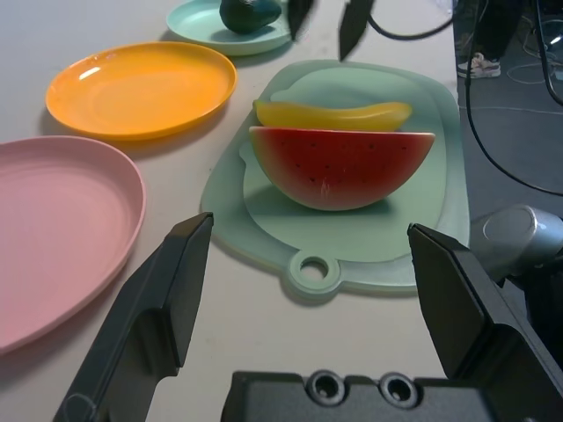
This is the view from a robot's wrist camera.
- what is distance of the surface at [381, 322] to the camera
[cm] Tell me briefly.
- Around 20.6 cm.
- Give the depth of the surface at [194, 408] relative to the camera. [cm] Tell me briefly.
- It's 17.7 cm away.
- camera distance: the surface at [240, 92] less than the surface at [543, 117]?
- Yes.
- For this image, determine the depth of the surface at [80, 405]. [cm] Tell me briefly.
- Around 6.0 cm.
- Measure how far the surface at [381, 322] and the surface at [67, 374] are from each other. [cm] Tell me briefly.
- Estimated: 17.8 cm.
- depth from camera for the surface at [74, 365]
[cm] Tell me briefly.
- The depth is 19.0 cm.
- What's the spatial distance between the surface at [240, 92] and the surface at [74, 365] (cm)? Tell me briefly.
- Straight line: 30.5 cm.
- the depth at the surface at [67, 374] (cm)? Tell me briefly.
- About 18.7 cm from the camera.
